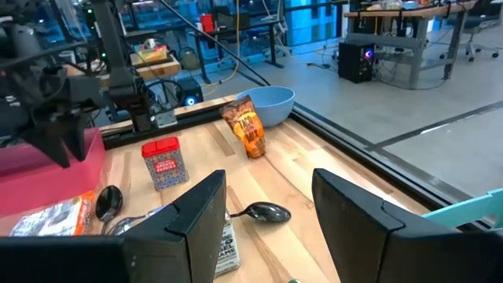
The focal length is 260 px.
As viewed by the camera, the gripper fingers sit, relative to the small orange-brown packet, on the right.
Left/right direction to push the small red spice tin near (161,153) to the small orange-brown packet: right.
